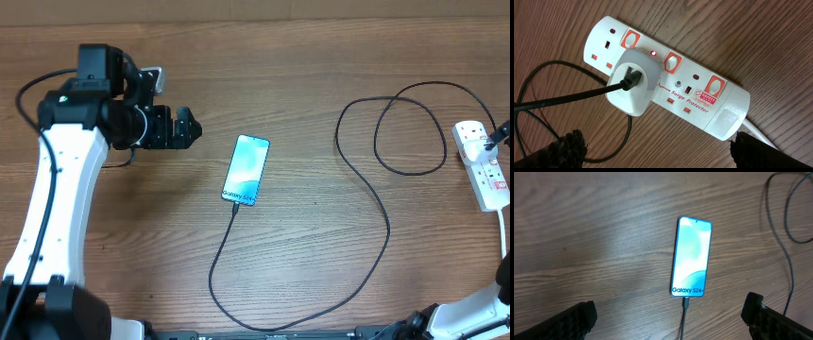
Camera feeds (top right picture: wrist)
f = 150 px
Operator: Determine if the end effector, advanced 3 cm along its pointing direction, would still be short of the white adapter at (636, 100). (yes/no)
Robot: Yes.
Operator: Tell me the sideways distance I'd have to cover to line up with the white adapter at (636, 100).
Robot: 2.6 cm left to line up with the white adapter at (636, 100).
